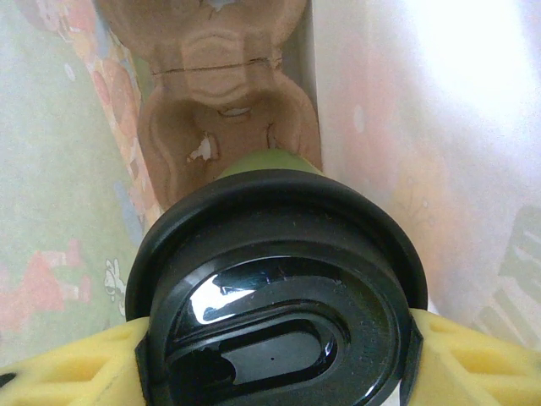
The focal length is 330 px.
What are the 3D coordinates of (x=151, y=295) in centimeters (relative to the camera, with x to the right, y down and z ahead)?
(-3.4, 2.6, 9.2)

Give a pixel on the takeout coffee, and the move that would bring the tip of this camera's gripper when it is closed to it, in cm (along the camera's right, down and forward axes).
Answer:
(275,292), offset (-0.1, -1.6, -1.6)

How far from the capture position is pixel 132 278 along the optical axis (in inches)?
3.53

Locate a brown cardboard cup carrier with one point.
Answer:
[228,144]

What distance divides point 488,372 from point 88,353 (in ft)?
0.286

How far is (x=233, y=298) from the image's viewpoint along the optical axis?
0.252ft

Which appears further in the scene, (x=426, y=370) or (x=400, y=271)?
(x=400, y=271)

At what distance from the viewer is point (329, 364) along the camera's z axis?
0.085 metres

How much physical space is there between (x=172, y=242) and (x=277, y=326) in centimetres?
3.4

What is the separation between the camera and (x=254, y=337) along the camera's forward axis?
8.1 centimetres

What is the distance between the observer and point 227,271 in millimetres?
75

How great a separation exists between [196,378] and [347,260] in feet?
0.159

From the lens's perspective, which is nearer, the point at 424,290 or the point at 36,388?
the point at 36,388

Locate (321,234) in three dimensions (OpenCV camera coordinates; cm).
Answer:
(1.1, 0.7, 7.6)

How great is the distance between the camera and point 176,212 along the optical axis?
0.084 m

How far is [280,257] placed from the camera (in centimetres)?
7.4

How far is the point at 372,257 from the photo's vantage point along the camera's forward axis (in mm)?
78

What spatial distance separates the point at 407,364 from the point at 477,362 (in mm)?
16
